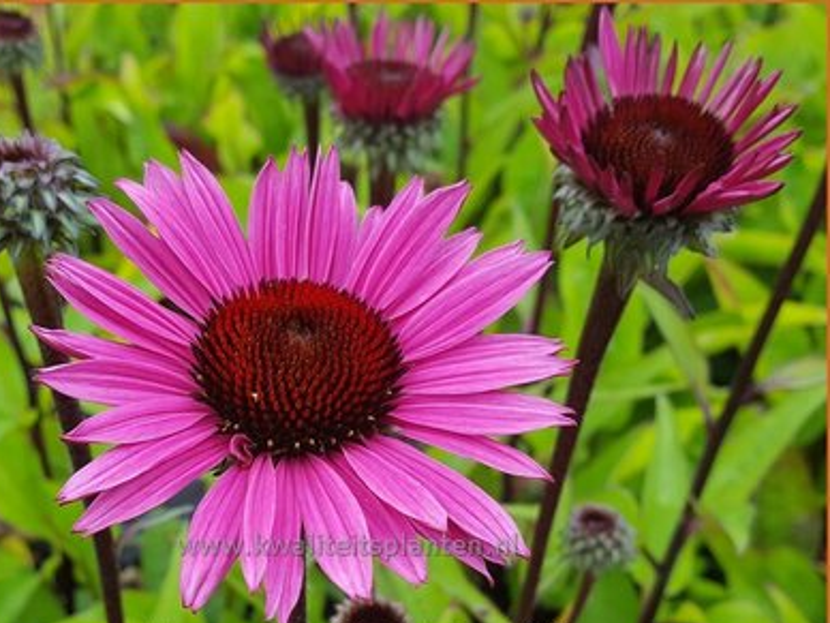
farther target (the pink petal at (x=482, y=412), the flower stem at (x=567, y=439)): flower stem
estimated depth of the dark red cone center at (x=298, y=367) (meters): 0.31
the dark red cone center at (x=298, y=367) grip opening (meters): 0.04
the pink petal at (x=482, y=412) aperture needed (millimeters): 7
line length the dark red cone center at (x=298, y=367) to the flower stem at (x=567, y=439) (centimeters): 8
